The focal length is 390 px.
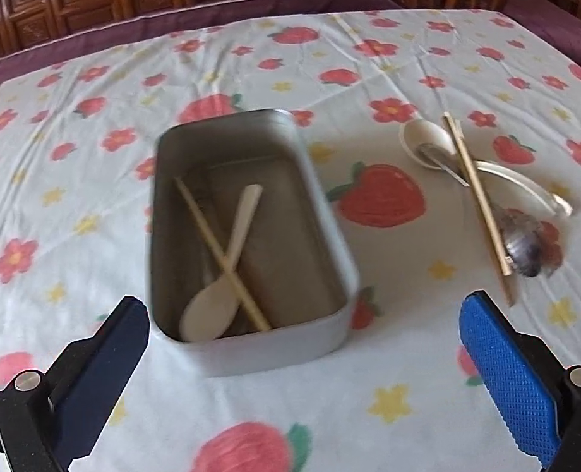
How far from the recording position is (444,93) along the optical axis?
43.5cm

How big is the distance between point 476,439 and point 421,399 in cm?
4.5

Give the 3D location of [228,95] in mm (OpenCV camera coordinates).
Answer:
(-78, -173, 455)

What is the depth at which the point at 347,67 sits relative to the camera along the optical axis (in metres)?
0.48

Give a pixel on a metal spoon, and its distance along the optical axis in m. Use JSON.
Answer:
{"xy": [527, 242], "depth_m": 0.265}

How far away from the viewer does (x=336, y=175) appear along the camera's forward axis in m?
0.35

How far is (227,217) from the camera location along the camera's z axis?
1.060 ft

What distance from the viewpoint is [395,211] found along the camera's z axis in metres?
0.32

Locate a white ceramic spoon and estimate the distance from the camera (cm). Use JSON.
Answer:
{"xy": [426, 138], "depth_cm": 35.8}

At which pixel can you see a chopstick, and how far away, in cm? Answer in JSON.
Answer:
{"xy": [480, 201], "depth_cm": 29.9}

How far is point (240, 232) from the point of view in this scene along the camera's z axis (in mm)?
299

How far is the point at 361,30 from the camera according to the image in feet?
1.89

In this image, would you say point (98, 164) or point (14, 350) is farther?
point (98, 164)

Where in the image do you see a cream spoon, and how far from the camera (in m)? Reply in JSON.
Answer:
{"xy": [218, 296], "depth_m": 0.259}

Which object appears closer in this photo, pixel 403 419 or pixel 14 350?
pixel 403 419

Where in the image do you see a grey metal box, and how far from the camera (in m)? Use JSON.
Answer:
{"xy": [285, 222], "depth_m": 0.317}

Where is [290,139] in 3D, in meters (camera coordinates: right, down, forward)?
(0.000, -0.086, 0.342)

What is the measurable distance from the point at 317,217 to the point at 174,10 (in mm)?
1086

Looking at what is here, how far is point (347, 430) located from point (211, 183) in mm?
240

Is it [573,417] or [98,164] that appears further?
[98,164]

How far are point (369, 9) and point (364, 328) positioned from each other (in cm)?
98.8

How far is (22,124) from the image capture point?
46.6cm
